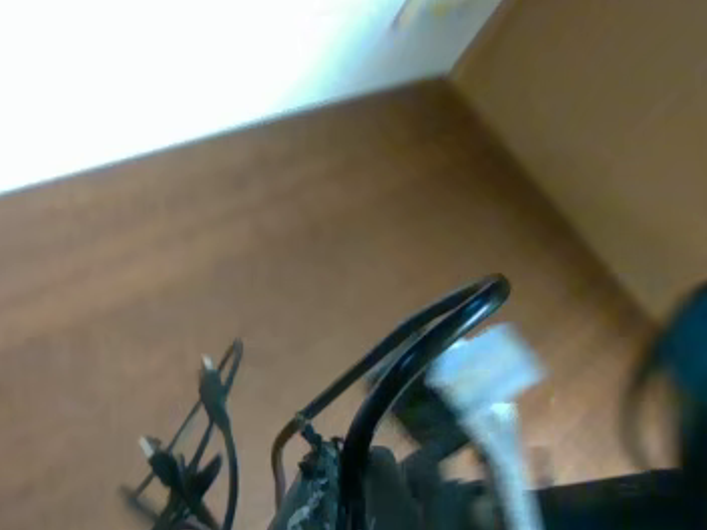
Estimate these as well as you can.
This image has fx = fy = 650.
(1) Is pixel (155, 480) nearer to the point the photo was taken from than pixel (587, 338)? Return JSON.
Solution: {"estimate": true}
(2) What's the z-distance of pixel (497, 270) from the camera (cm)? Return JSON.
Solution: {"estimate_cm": 87.6}
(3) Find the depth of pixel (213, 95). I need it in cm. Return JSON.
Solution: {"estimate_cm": 71.1}
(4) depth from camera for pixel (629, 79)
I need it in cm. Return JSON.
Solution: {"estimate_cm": 87.3}
